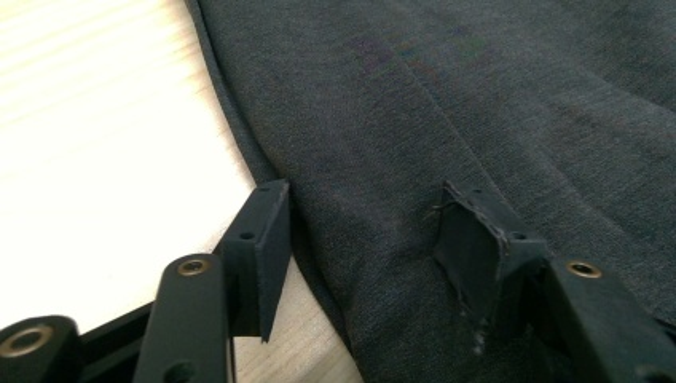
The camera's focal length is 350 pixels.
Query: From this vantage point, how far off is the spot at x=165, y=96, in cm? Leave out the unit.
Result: 12.9
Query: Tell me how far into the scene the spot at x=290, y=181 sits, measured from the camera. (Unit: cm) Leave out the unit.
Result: 10.3
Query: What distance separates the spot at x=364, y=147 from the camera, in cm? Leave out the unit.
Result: 11.7
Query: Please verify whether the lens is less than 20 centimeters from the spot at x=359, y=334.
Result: Yep
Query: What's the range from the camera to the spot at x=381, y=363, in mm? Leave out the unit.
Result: 87
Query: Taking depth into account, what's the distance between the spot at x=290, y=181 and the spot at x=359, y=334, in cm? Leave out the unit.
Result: 4.6
